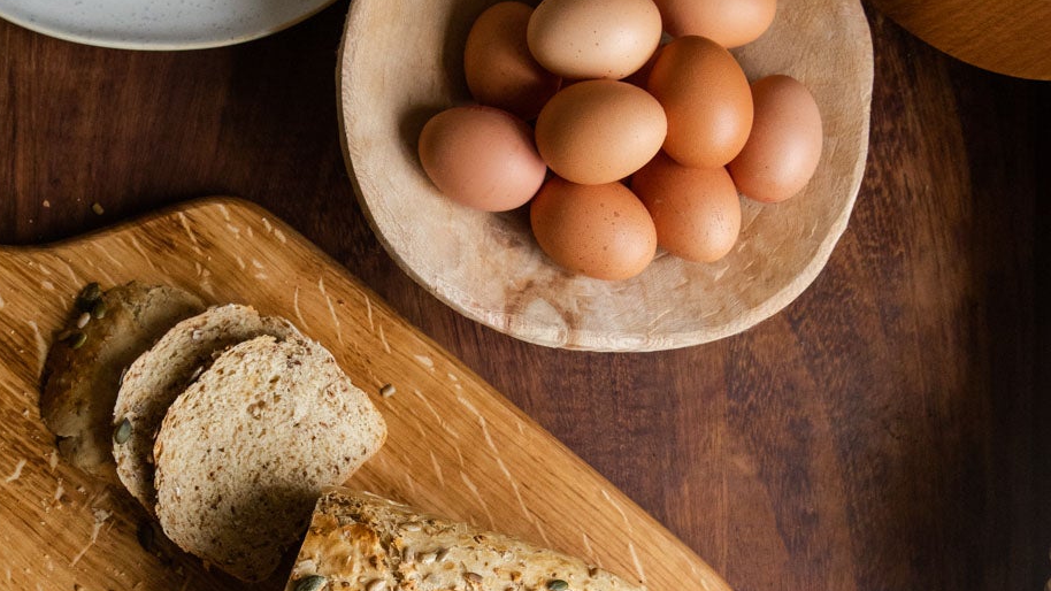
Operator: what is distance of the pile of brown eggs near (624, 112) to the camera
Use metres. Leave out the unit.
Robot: 0.586
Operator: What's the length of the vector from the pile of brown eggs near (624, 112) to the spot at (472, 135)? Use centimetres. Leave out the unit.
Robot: 5.7
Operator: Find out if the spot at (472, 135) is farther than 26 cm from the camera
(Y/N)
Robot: Y
